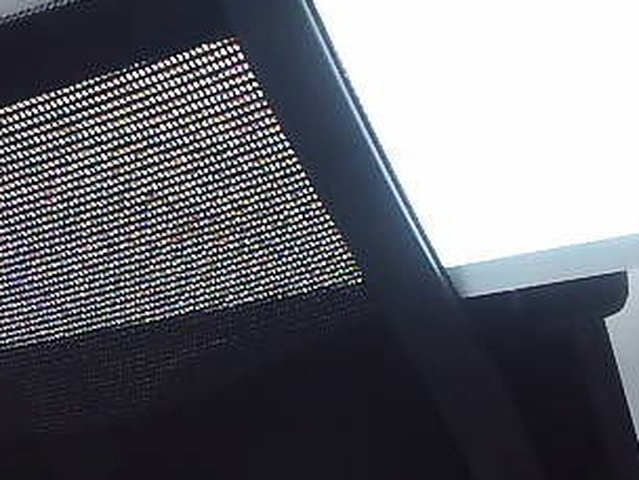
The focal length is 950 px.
From the lens, pixel (480, 93) is about 28 inches away.
The distance of pixel (293, 180) from the chair seen at (101, 241) is about 4 inches.
From the lens, pixel (610, 60) is about 27 inches away.
The chair seen at (101, 241) lies at roughly 19 inches from the camera.
Straight-line distance, pixel (480, 93) to pixel (95, 220): 14 inches.
Pixel (623, 287) is at a depth of 26 inches.
